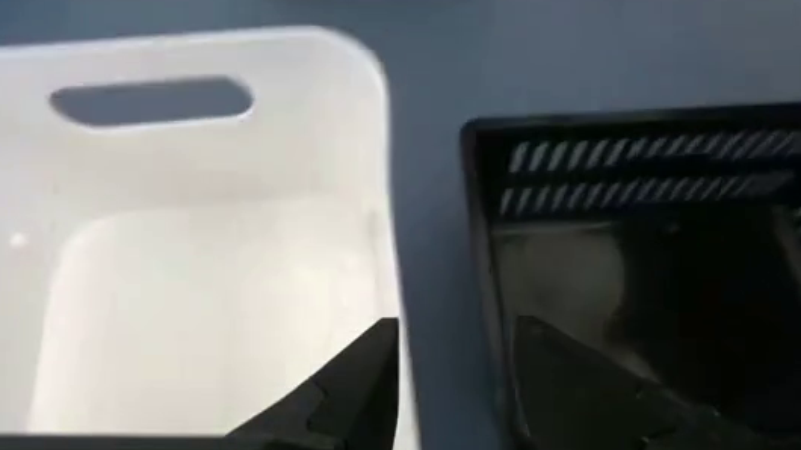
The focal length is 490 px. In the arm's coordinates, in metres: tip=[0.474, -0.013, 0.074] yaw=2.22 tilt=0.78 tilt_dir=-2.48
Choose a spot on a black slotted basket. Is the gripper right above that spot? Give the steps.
Black slotted basket: at (774, 165)
Where the gripper would land: (439, 386)
Gap right in the image ~ 0.124 m
Gap up in the image ~ 0.077 m
Image right, in the arm's axes = (cos(yaw), sin(yaw)) = (cos(2.22), sin(2.22)) = (-0.605, 0.797)
Image up, in the arm's axes = (-sin(yaw), cos(yaw)) = (-0.797, -0.605)
Move = gap right * image right + gap up * image up = 0.124 * (-0.605, 0.797) + 0.077 * (-0.797, -0.605) = (-0.136, 0.052) m
New position = tip + move = (0.474, -0.013) + (-0.136, 0.052) = (0.338, 0.039) m
Length of the move = sqrt((-0.136)**2 + 0.052**2) = 0.146 m
Lined up (within 0.02 m)? 0.146 >= 0.02, so no
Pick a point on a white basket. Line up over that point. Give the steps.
White basket: at (159, 263)
Where the gripper would land: (439, 386)
Gap right in the image ~ -0.107 m
Gap up in the image ~ 0.043 m
Image right, in the arm's axes = (cos(yaw), sin(yaw)) = (cos(2.22), sin(2.22)) = (-0.605, 0.797)
Image up, in the arm's axes = (-sin(yaw), cos(yaw)) = (-0.797, -0.605)
Move = gap right * image right + gap up * image up = -0.107 * (-0.605, 0.797) + 0.043 * (-0.797, -0.605) = (0.030, -0.111) m
New position = tip + move = (0.474, -0.013) + (0.030, -0.111) = (0.504, -0.124) m
Length of the move = sqrt(0.030**2 + (-0.111)**2) = 0.115 m
Lined up before moving (within 0.02 m)? 0.115 >= 0.02, so no
